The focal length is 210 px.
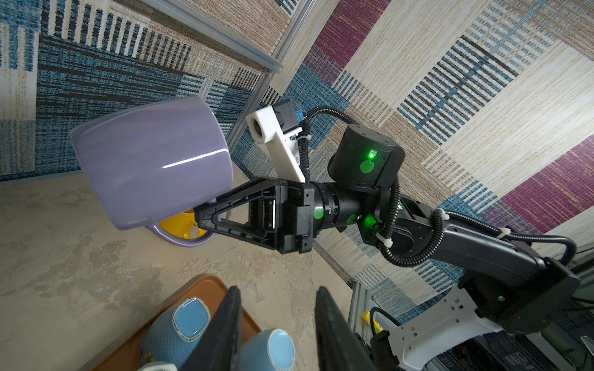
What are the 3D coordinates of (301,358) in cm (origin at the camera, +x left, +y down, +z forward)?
(-3.8, 37.5, 46.4)

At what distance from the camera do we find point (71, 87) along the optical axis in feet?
1.231

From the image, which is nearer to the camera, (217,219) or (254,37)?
(217,219)

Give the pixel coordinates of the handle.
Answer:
[179, 237]

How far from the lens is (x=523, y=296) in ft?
0.962

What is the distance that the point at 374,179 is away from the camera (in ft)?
0.813

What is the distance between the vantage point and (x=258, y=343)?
0.346m

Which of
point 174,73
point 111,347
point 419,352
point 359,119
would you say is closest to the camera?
point 111,347

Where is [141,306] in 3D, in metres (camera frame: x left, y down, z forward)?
(0.249, 0.207, 0.360)

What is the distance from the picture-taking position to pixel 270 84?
2.551 ft

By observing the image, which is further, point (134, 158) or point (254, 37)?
point (254, 37)

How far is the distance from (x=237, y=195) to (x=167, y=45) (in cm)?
42.9

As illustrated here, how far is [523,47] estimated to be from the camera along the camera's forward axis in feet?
1.627

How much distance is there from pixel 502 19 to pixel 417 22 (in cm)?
17.9

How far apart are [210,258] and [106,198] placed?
1.340ft

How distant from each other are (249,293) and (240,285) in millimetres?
28

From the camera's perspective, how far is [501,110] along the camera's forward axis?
1.749 feet

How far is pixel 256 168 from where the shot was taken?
0.889 meters
